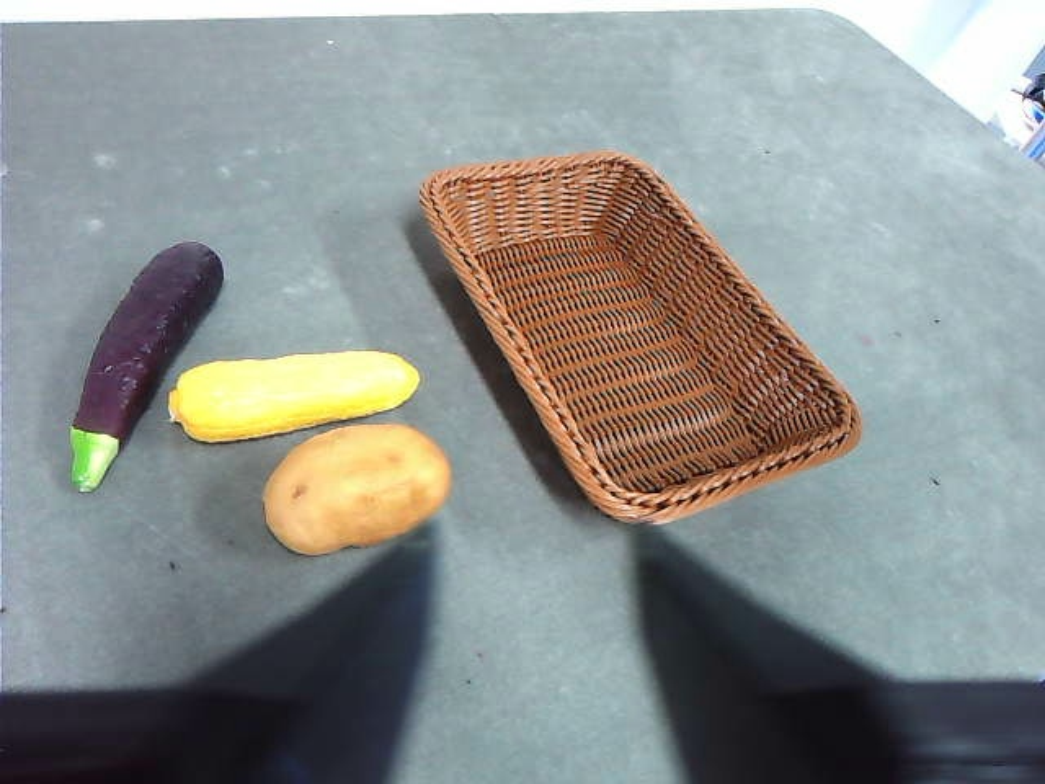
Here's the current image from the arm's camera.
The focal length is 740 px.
Is the corn's pixel x-coordinate greater than half the image width?
no
Relative to the eggplant, is steering to the right a move toward or away from it?
away from
Should the robot plan a narrower path for the basket @ (639, 337) than for the corn?
no
Suppose the robot spins its wrist half a turn around the camera's viewing axis. Would the potato then appear right or left of the eggplant?
left
